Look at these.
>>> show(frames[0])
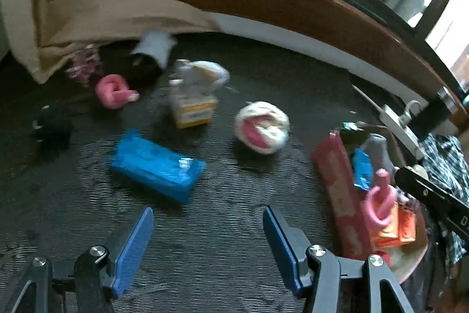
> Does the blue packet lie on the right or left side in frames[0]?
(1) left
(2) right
1
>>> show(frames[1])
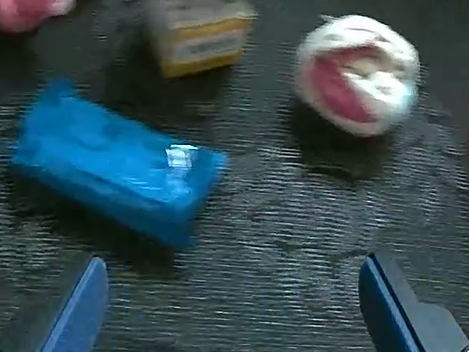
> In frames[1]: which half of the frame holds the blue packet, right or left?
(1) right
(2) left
2
